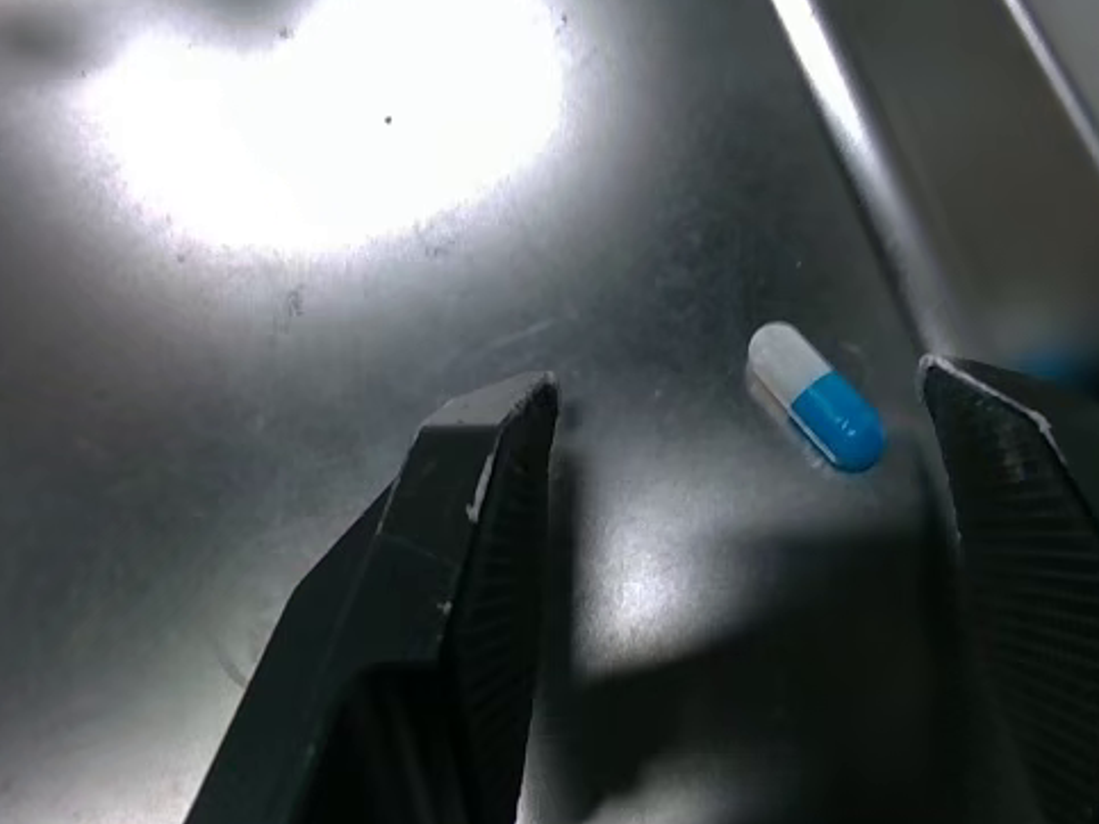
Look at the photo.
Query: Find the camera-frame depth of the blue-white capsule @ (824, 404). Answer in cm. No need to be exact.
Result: Close to 10 centimetres.
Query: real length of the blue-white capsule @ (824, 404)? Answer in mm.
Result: It comes to about 21 millimetres.
